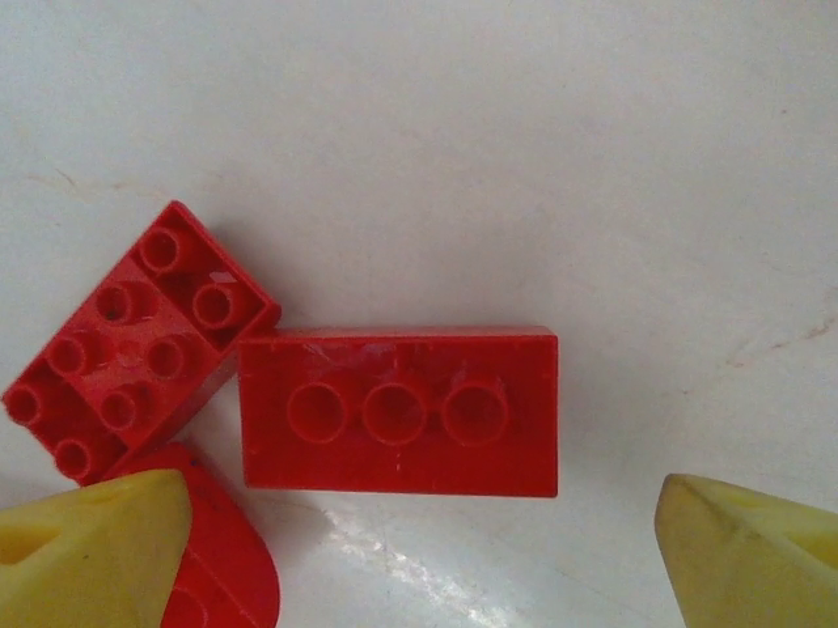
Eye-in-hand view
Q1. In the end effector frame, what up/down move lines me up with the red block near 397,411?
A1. A correction of 9 mm up.

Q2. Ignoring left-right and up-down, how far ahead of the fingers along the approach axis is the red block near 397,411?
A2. The red block near 397,411: 14 mm.

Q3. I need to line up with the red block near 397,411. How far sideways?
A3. It's 5 mm to the left.

